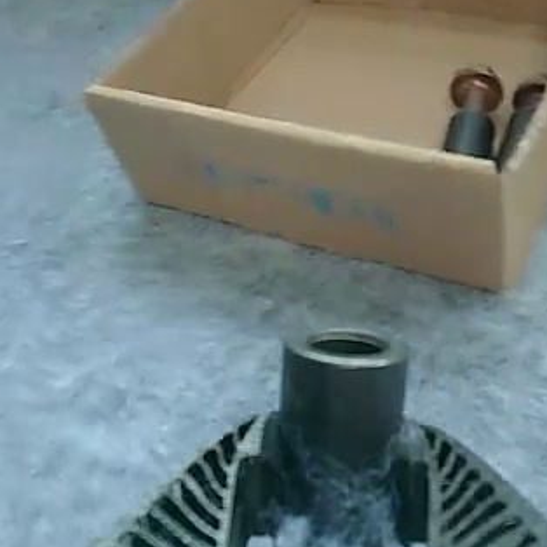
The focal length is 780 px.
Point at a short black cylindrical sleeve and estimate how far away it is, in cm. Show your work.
Pixel: (347, 377)
Edge pixels: (336, 461), (348, 329)
Size in pixels = √((348 − 336)² + (461 − 329)²) = 133 px
Physical size ≈ 1.9 cm
Distance = focal length × physical size / size in pixels = 780 × 1.9 / 133 = 11.1 cm
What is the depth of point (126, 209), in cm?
30.2
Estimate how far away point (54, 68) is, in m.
0.381
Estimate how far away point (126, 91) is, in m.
0.261
